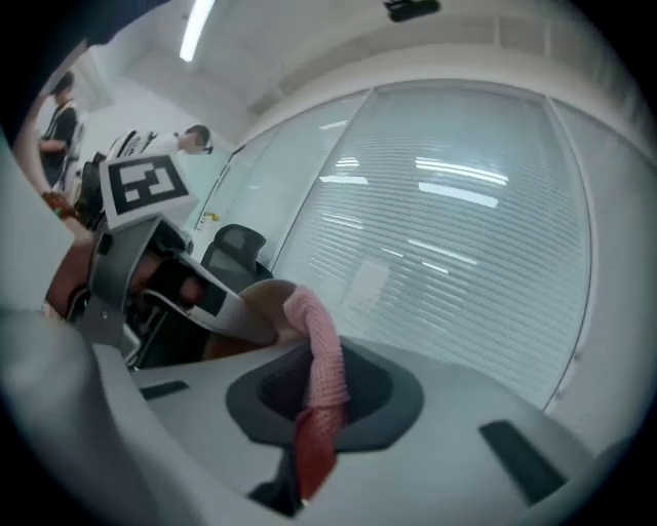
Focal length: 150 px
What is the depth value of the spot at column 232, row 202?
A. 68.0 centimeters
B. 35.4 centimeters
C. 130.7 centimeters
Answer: C
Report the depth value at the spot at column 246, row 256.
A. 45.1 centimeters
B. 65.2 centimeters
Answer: B
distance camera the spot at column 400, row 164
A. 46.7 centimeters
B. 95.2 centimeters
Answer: A
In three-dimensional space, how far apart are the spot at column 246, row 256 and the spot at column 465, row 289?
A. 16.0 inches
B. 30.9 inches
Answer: B
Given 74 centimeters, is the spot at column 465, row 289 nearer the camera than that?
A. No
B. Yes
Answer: B
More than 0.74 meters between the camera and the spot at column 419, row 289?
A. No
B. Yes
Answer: A
